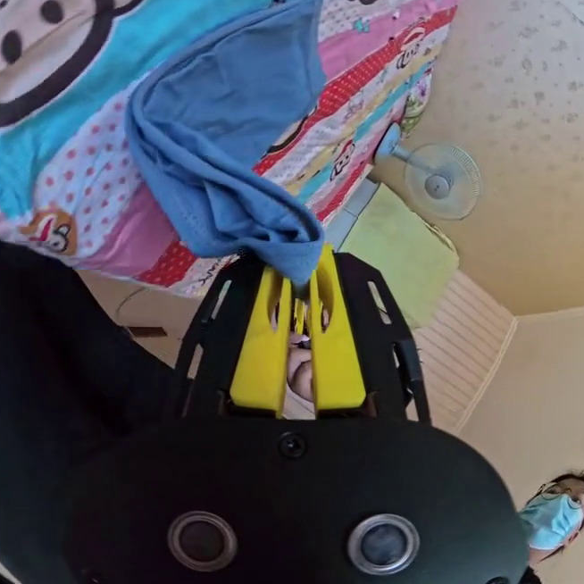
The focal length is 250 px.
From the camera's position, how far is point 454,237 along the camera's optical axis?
6.389ft

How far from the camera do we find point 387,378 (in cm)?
7.0

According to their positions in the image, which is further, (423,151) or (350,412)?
(423,151)

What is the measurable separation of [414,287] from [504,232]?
3.039 ft

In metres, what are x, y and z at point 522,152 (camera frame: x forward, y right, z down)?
(0.859, 1.260, -0.699)

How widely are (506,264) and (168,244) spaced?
2461mm

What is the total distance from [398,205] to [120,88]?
226.4 cm

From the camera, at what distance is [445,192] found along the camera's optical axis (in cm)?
104.1

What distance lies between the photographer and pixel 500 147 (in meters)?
0.948

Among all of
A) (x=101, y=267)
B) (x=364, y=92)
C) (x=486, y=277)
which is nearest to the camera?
(x=101, y=267)

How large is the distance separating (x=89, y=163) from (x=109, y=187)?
3.7 centimetres

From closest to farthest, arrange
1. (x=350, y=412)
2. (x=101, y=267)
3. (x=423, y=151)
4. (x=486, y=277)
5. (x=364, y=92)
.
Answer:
(x=350, y=412) < (x=101, y=267) < (x=364, y=92) < (x=423, y=151) < (x=486, y=277)

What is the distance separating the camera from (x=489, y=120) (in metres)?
0.860

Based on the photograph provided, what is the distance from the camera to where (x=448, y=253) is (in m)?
2.070

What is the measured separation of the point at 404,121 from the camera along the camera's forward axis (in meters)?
1.050

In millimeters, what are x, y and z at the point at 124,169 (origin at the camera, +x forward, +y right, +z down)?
(203, -173, -115)

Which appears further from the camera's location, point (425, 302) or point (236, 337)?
point (425, 302)

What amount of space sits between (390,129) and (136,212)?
4.063 feet

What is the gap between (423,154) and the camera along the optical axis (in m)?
1.033

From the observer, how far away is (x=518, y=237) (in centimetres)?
137.9

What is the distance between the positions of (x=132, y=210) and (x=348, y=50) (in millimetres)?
492

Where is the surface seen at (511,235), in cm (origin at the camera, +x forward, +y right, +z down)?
(141.4, 163.9, -35.4)

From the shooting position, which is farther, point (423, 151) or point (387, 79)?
point (423, 151)
